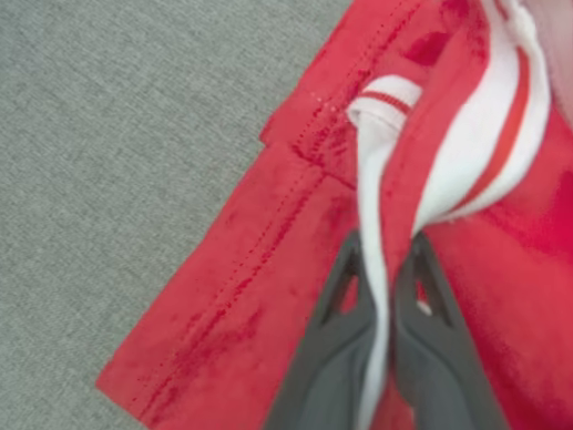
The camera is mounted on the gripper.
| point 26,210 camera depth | 7.8 inches. |
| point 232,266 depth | 6.6 inches. |
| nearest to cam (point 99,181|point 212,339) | Point 212,339. |
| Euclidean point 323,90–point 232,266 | 2.4 inches. |
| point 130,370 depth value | 6.6 inches. |
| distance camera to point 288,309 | 6.2 inches. |
